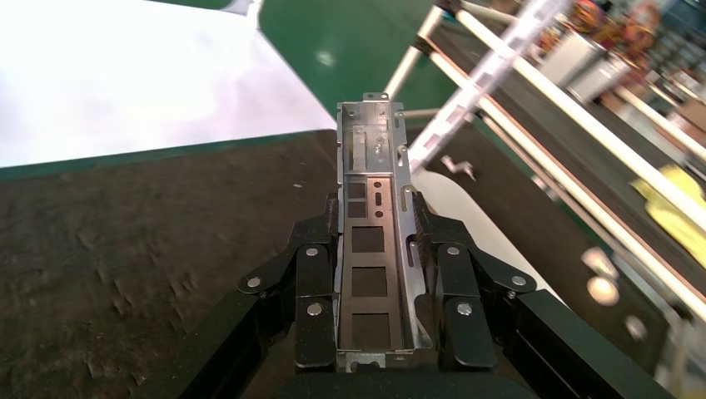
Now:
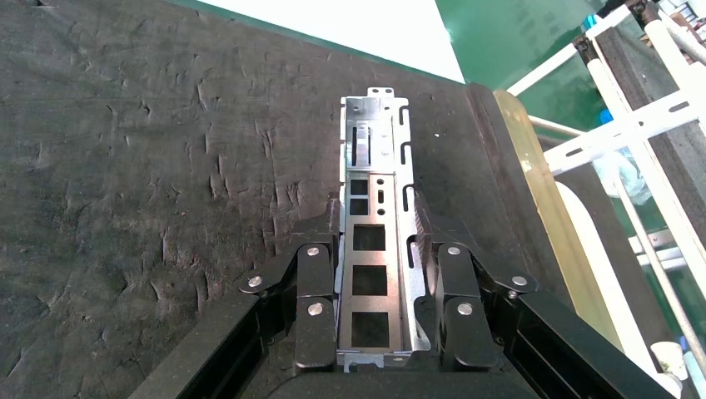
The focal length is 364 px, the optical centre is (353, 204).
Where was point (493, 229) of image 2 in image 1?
hidden
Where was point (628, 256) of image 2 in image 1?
[536, 193]
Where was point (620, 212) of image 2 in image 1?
[515, 160]
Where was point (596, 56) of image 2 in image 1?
[433, 50]
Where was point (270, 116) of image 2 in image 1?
[150, 231]
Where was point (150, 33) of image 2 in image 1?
[22, 210]
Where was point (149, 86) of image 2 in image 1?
[36, 252]
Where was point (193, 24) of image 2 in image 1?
[58, 186]
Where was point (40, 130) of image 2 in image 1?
out of view
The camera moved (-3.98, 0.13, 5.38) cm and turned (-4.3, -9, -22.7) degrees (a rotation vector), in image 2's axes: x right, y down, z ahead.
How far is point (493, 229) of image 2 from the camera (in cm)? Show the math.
Same point in image 1: hidden, so can't triangulate
Depth by eye ≈ 22.1 cm
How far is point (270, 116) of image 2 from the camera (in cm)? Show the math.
Same point in image 1: (150, 231)
Lens distortion: small
With the camera's turn undone = (150, 231) rotated by (4.3, 9, 22.7) degrees = (227, 139)
Shift in x = 227 − 270 = -43 px
Pixels from centre = 227 − 353 = -126 px
Depth = (focal length × move right − pixels from centre × move ahead) / shift = (364 × (-3.98) − (-126) × 5.38) / (-43) = (-1448.72 − (-677.88)) / (-43) = -770.84 / (-43) = 17.9 cm
